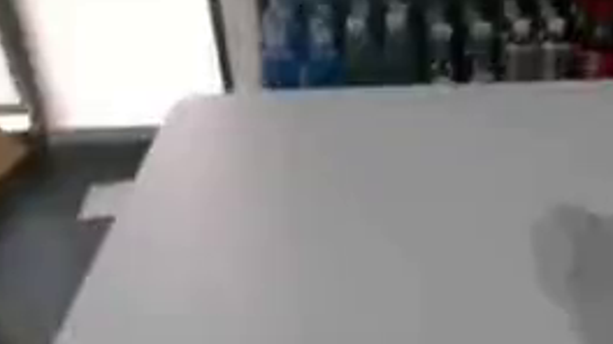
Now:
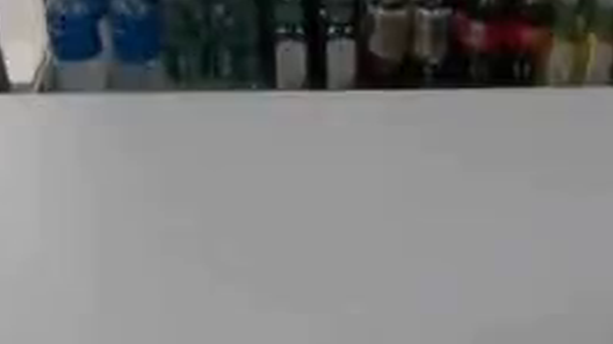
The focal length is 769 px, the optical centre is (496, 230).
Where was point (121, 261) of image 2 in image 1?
[367, 165]
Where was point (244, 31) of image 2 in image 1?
[407, 69]
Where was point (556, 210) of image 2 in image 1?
[609, 144]
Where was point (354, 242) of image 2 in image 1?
[488, 158]
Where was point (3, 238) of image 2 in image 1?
[307, 155]
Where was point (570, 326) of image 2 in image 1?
[607, 196]
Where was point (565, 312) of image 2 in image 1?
[605, 190]
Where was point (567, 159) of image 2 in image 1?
out of view
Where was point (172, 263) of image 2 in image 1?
[392, 166]
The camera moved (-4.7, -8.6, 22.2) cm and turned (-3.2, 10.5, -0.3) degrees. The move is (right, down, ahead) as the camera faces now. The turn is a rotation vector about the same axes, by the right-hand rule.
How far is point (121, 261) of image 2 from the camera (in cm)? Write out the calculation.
Match in image 1: (367, 165)
Lens distortion: small
Corrected for the turn = (367, 165) rotated by (3.2, -10.5, 0.3) degrees = (215, 116)
Disparity in y = 116 - 261 = -145 px
Pixels from centre = 116 - 230 = -114 px
Depth = (focal length * move down - pixels from centre * move ahead) / disparity = (769 * (-8.6) - (-114) * 22.2) / (-145) = (-6613.4 - (-2530.8)) / (-145) = -4082.6 / (-145) = 28.2 cm
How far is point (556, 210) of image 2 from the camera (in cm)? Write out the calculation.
Match in image 1: (609, 144)
Lens distortion: small
Corrected for the turn = (609, 144) rotated by (3.2, -10.5, 0.3) degrees = (468, 101)
Disparity in y = 101 - 210 = -109 px
Pixels from centre = 101 - 230 = -129 px
Depth = (focal length * move down - pixels from centre * move ahead) / disparity = (769 * (-8.6) - (-129) * 22.2) / (-109) = (-6613.4 - (-2863.8)) / (-109) = -3749.6 / (-109) = 34.4 cm
